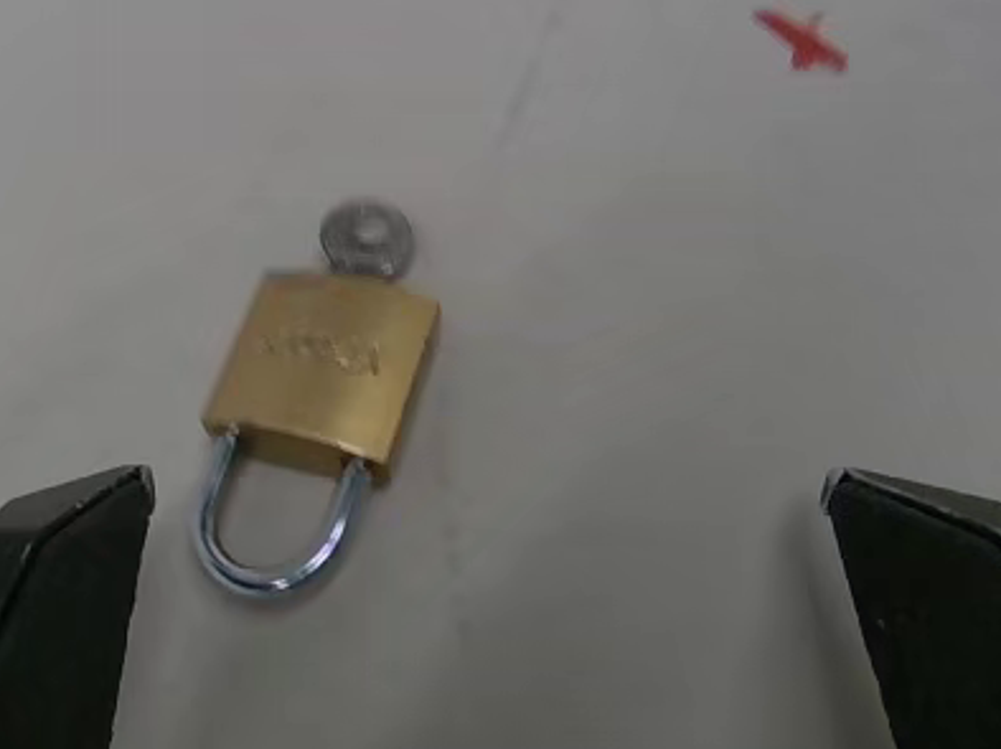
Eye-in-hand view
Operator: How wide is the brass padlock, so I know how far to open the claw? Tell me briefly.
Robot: About 2.3 cm, judging by the image.
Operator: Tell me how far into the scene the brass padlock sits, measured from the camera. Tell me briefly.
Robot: Approximately 11.8 cm.
